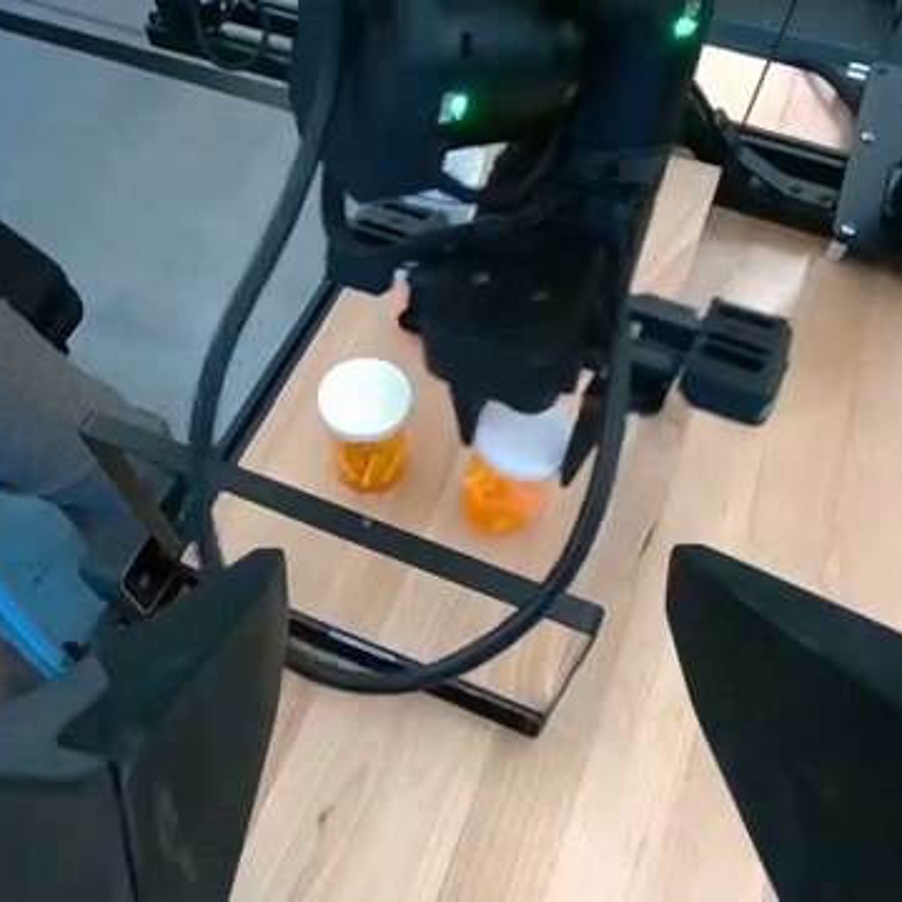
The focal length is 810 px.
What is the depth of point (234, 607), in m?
0.084
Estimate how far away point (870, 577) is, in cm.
46.1
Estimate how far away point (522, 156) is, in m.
0.269
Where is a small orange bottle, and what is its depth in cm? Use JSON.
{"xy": [364, 389], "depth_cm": 39.2}
